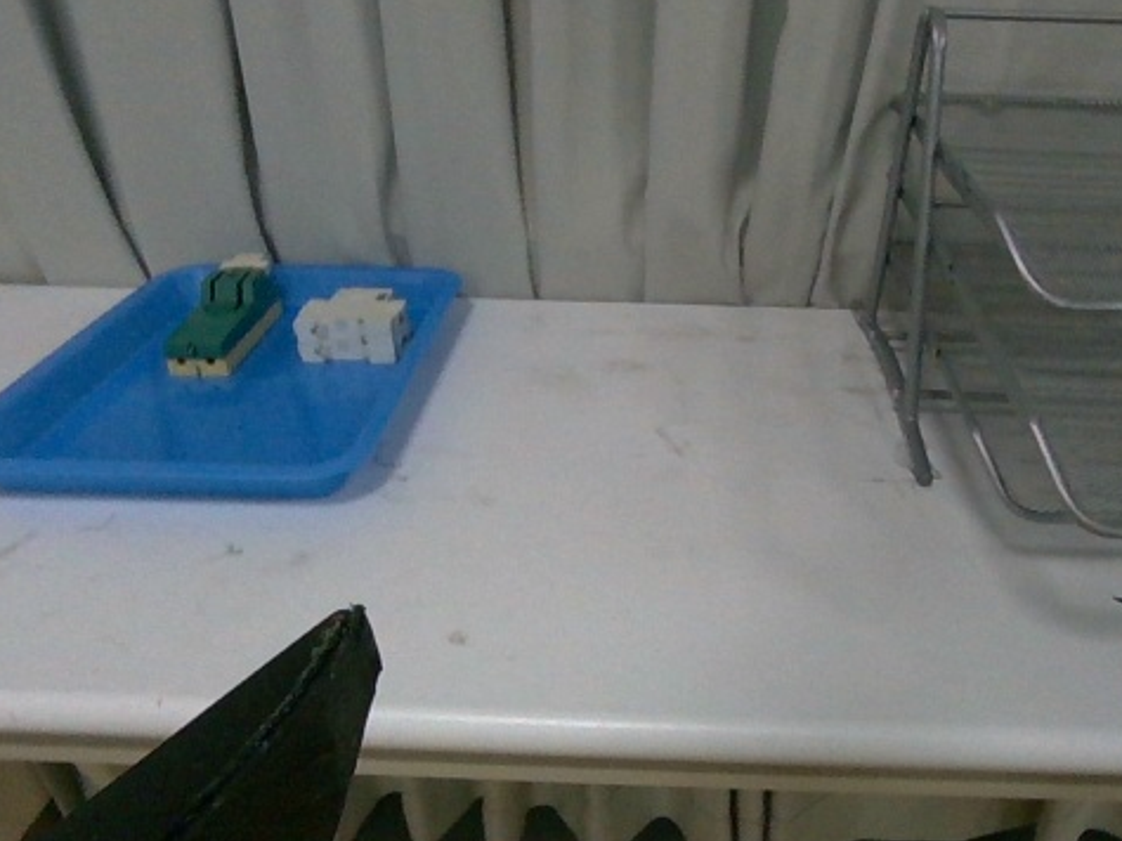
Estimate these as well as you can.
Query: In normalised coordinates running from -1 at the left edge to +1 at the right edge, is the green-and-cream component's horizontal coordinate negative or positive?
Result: Negative
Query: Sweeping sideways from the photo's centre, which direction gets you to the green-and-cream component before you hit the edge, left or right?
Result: Left
